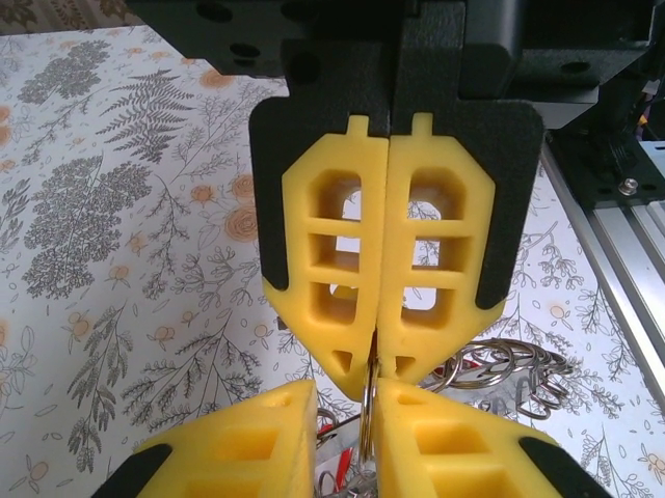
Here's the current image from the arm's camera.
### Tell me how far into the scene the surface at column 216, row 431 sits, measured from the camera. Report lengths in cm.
Depth: 6.9 centimetres.

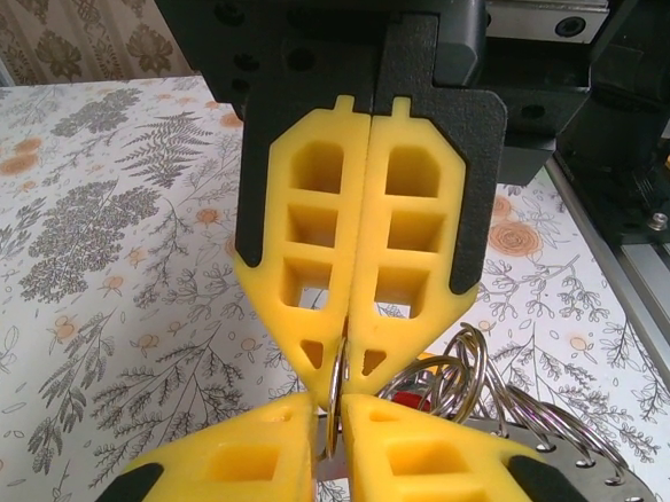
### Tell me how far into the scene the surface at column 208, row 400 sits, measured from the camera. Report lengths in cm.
Depth: 25.7 centimetres.

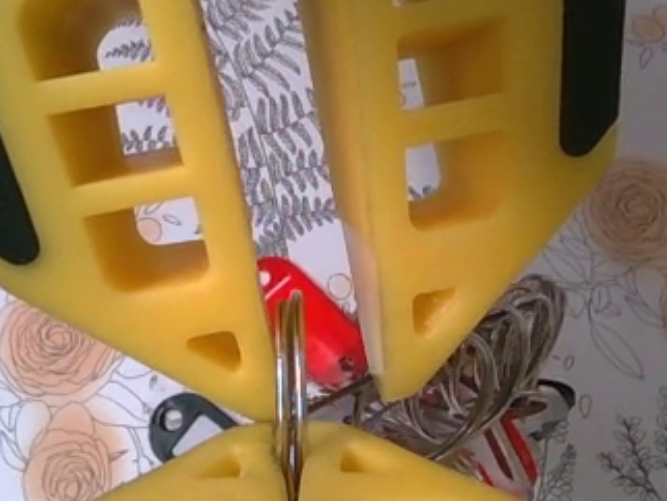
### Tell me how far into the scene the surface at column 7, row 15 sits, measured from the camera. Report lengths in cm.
Depth: 6.7 centimetres.

